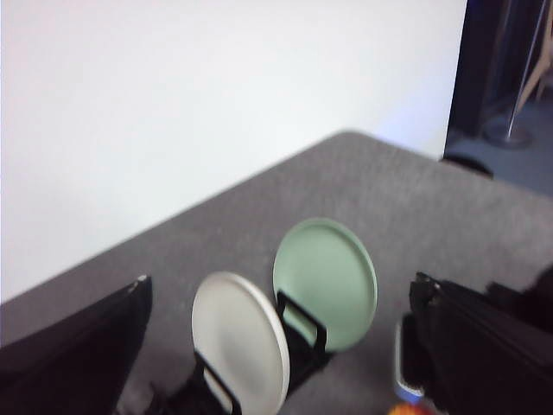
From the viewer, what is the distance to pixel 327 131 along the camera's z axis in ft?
4.049

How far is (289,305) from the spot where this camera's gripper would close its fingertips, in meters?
0.529

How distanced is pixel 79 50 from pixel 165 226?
16.14 inches

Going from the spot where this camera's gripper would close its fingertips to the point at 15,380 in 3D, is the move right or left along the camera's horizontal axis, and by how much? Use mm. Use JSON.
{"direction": "left", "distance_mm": 50}

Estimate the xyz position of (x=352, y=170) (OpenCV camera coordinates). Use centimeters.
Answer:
(19.3, -10.3, 108.2)

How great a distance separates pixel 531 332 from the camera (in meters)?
0.091

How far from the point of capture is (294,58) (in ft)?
3.355

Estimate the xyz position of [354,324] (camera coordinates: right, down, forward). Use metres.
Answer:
(0.106, 0.172, 0.581)

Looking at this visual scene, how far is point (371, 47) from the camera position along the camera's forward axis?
3.981ft

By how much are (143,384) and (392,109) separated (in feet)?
3.930

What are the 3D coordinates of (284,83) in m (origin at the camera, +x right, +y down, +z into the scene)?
(0.005, -0.329, 1.035)

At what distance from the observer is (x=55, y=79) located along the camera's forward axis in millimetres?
683

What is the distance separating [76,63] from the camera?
2.272ft

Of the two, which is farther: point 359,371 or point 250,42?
point 250,42

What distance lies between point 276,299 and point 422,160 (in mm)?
650

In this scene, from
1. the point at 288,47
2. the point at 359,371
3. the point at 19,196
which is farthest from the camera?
the point at 288,47

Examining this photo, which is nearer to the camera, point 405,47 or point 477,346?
point 477,346

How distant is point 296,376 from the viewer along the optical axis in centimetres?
58.5

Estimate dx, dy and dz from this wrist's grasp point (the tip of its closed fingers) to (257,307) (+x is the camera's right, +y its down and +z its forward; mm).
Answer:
(-33, 103, 380)

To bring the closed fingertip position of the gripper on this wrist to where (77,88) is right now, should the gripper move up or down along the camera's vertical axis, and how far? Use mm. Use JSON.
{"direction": "up", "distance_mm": 242}

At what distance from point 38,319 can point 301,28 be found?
0.871 m

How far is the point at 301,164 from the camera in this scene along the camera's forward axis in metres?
1.130

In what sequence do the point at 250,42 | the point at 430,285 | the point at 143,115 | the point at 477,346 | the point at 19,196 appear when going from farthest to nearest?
the point at 250,42 → the point at 143,115 → the point at 19,196 → the point at 430,285 → the point at 477,346

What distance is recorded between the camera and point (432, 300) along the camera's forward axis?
119mm

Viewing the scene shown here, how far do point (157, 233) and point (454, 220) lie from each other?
675mm

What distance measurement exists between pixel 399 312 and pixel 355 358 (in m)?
0.123

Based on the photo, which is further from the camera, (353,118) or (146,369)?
(353,118)
